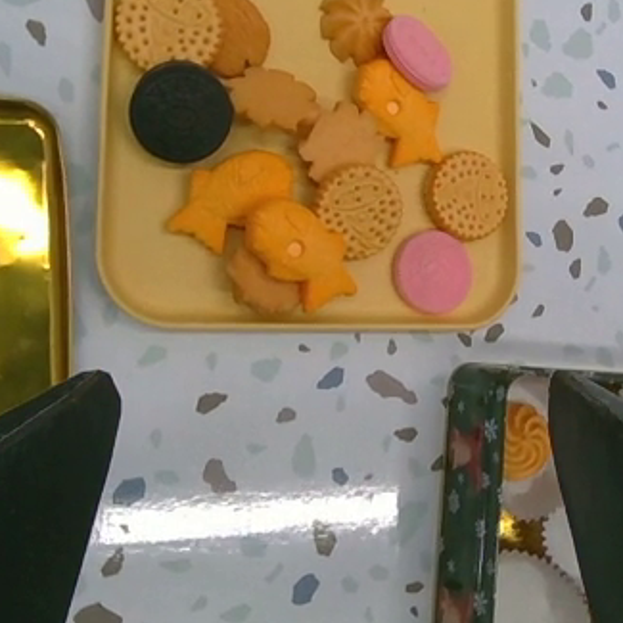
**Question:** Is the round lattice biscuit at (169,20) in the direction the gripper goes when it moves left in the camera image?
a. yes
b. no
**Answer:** a

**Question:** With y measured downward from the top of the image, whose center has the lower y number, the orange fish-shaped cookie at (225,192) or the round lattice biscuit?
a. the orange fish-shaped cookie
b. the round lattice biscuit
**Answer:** b

